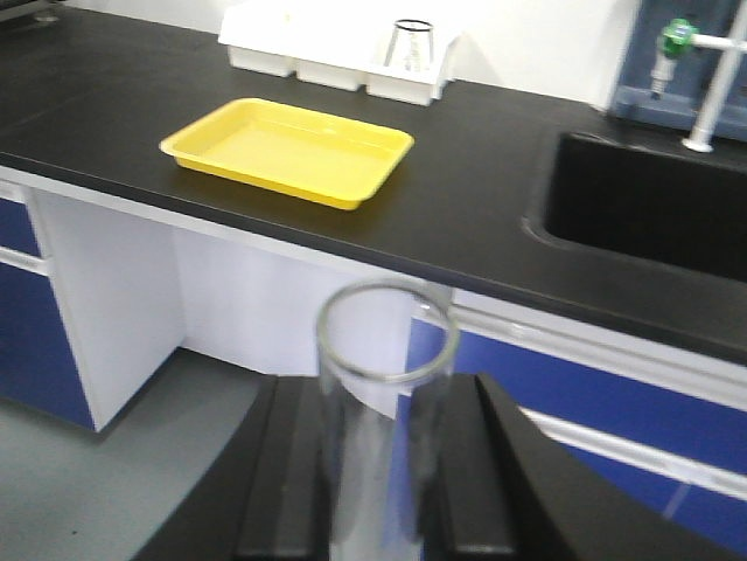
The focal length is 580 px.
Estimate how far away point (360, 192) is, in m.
0.855
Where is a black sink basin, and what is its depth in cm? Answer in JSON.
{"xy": [642, 203], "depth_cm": 113.7}
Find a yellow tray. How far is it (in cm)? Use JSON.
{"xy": [322, 158], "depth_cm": 94.4}
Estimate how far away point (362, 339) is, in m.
0.108
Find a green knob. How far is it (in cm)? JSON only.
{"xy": [675, 40], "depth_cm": 86.3}
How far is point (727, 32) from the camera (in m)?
1.111
